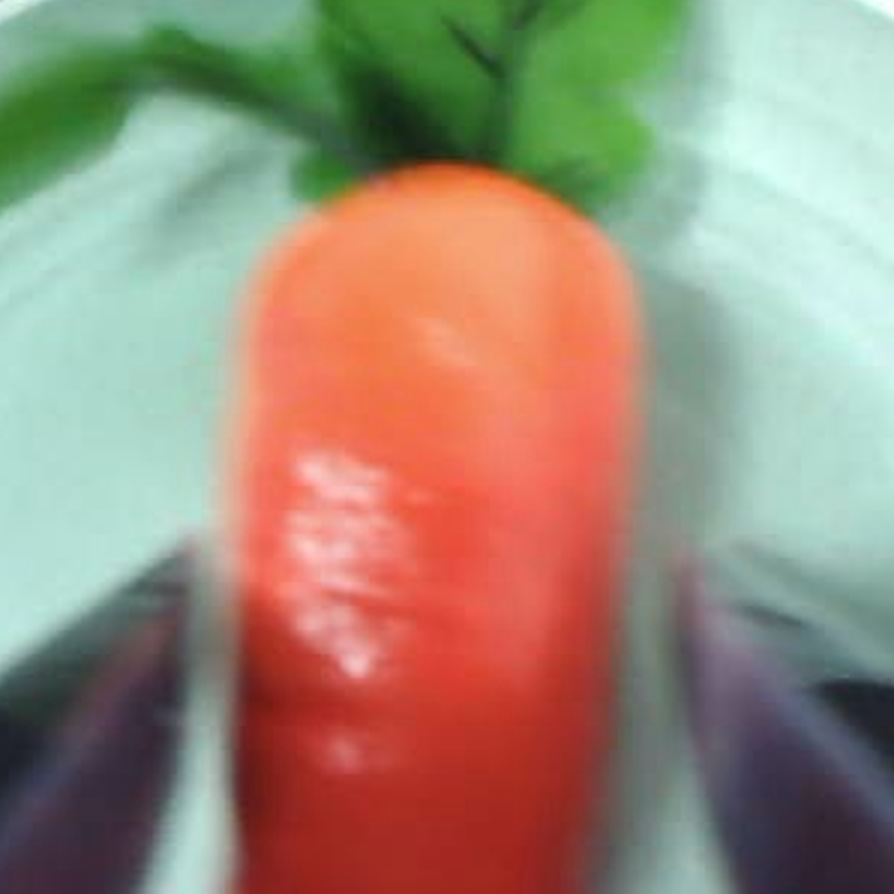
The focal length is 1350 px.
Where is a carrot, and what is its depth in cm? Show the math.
Position in the image: (433, 439)
Edge pixels: (235, 601), (613, 601)
Size in pixels = 613 - 235 = 378 px
Actual size ≈ 3.5 cm
Depth = focal length * actual size / size in pixels = 1350 * 3.5 / 378 = 12.5 cm
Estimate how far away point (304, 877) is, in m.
0.111
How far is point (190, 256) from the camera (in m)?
0.180
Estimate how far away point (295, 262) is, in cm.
12.9
